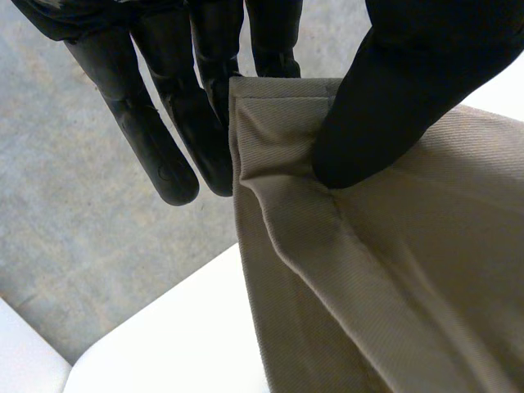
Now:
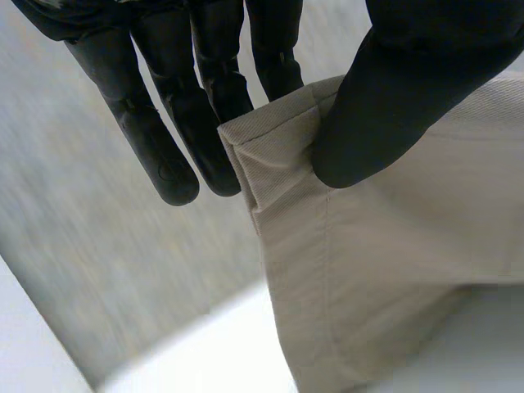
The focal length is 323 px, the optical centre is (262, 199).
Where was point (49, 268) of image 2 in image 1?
[0, 245]
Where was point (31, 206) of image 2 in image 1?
out of view
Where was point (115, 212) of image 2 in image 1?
[69, 182]
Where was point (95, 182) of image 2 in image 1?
[43, 151]
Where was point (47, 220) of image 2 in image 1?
out of view
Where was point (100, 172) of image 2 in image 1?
[47, 139]
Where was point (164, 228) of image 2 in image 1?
[125, 197]
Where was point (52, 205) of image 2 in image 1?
out of view
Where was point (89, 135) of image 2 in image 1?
[29, 97]
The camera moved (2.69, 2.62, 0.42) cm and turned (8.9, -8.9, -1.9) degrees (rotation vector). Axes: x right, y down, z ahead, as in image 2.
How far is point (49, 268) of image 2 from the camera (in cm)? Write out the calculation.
Same point in image 1: (0, 245)
Lens distortion: small
Without the rotation = (0, 245) rotated by (-8.9, 8.9, 1.9) degrees = (66, 283)
Disparity in x = 66 − 49 = 17 px
Pixels from centre = 66 − 262 = -196 px
Depth = (focal length × move right − pixels from centre × move ahead) / disparity = (323 × 2.69 − (-196) × 0.42) / 17 = (868.87 − (-82.32)) / 17 = 951.19 / 17 = 56.0 cm
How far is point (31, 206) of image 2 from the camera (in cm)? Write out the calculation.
Same point in image 1: out of view, so can't triangulate
Depth by eye ≈ 55.5 cm
